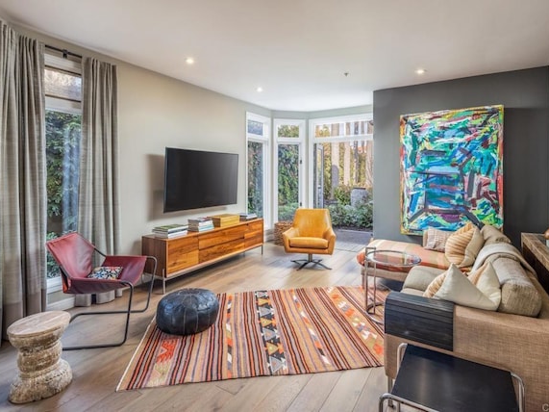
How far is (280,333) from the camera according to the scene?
2787 mm

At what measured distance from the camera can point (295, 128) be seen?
22.2 feet

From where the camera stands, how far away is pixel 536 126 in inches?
159

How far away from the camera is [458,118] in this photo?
4.37 m

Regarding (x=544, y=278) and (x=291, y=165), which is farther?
(x=291, y=165)

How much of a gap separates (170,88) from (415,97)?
357cm

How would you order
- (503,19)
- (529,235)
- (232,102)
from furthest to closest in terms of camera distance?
(232,102)
(529,235)
(503,19)

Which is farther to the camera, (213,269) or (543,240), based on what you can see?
(213,269)

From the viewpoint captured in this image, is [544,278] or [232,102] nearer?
[544,278]

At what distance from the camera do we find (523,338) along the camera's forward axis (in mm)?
1543

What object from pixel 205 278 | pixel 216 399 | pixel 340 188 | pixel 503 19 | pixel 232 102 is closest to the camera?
pixel 216 399

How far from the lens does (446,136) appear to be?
4.45 metres

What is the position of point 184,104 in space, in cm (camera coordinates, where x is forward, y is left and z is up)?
(456, 133, 149)

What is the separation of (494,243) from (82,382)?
3.73 m

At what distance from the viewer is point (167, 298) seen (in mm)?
2859

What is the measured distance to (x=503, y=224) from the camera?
166 inches

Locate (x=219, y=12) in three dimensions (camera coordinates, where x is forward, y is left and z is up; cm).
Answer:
(260, 46, 161)

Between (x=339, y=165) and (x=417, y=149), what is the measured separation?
2011 mm

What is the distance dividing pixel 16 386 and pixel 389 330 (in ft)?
7.67

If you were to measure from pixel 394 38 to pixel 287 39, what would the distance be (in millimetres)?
1044

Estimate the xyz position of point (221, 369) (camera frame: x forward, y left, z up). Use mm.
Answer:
(2254, 384, -1179)

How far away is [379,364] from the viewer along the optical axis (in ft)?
7.71

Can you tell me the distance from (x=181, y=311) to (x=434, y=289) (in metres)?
2.00
